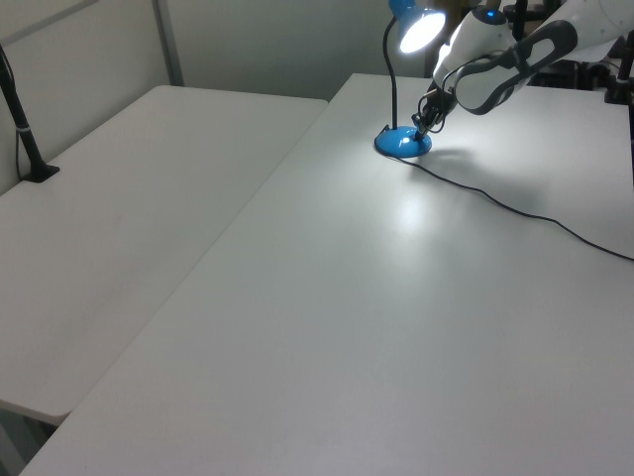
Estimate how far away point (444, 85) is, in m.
1.300
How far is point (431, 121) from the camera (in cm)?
140.8
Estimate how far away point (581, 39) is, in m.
1.020
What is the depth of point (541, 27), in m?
1.046
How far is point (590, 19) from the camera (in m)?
1.001
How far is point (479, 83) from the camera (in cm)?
114.0
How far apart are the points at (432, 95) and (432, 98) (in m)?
0.007
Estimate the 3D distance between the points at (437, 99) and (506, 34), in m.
0.209
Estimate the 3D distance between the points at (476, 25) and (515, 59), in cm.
14.2
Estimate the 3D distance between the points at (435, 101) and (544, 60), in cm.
32.0
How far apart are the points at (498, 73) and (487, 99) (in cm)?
5.4
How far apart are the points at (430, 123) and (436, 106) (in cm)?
6.5
